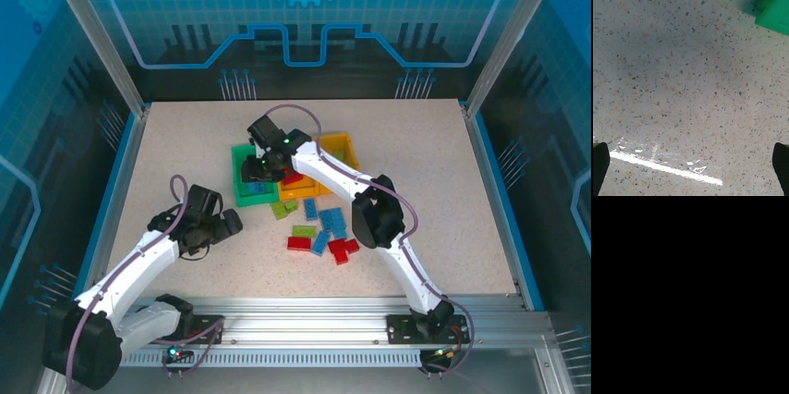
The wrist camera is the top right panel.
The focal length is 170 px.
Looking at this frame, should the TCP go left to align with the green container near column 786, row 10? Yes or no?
No.

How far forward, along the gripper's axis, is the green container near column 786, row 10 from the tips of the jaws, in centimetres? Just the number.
8.4

